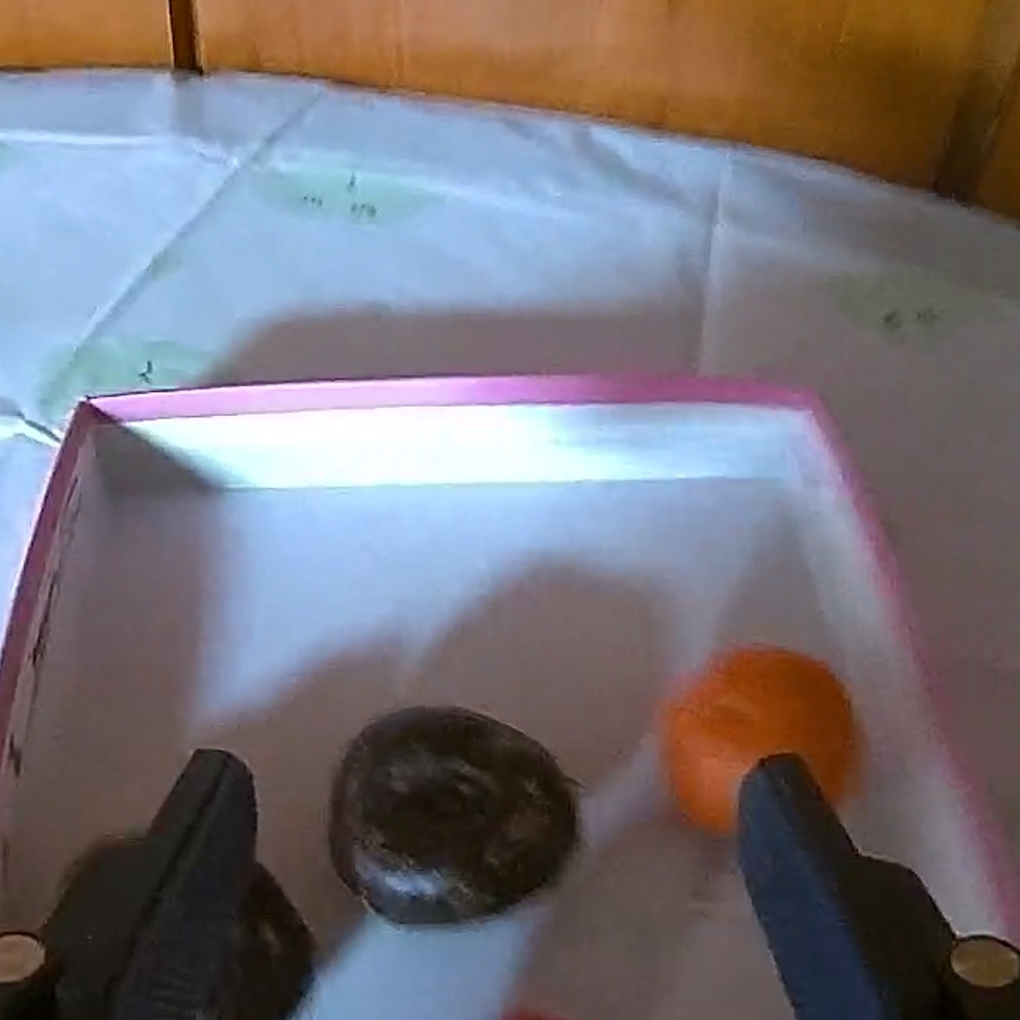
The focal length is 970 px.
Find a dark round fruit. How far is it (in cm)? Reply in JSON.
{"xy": [455, 816], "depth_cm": 16.1}
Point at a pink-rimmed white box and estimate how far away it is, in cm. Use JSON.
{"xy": [440, 400], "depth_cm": 23.1}
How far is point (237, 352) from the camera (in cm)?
27.8
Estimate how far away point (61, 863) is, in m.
0.170
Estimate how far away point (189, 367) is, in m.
0.271
